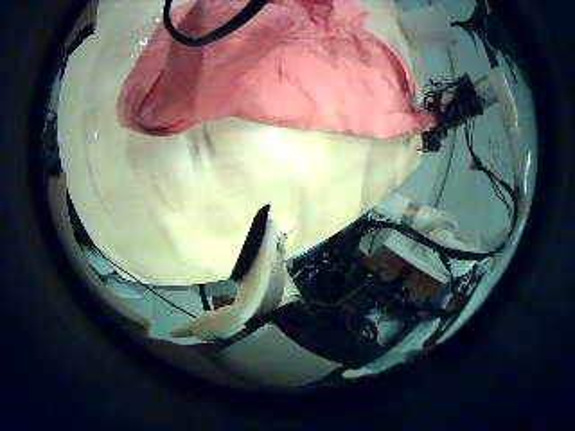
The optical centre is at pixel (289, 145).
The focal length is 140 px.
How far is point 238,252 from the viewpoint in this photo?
19.0 centimetres

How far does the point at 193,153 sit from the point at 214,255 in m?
0.185

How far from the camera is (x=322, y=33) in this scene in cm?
17.7

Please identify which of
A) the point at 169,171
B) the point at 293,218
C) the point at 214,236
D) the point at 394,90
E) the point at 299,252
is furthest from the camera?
the point at 394,90

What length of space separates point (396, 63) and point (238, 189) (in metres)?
0.488

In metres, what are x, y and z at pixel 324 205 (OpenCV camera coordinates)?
(0.069, 0.119, 0.251)

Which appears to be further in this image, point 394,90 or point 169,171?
point 394,90

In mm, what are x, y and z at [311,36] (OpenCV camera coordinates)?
(34, -167, 171)

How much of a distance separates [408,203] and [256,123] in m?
0.510

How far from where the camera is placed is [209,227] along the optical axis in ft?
0.535

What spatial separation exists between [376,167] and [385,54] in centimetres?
29.5

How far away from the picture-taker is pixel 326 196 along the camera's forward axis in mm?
247

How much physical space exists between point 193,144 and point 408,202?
0.573 metres

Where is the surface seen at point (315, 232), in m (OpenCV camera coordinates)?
(0.055, 0.188, 0.259)

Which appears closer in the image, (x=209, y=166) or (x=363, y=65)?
(x=209, y=166)

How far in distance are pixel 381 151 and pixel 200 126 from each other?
37.9 cm

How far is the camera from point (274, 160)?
0.616 ft

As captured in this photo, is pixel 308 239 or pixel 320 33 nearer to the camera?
pixel 320 33

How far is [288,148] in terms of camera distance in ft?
0.634

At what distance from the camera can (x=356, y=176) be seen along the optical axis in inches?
10.90

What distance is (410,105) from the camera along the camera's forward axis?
35.3cm

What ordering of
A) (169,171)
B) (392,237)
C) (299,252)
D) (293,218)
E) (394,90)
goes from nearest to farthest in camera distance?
(169,171)
(293,218)
(299,252)
(394,90)
(392,237)

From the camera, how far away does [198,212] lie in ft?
0.504
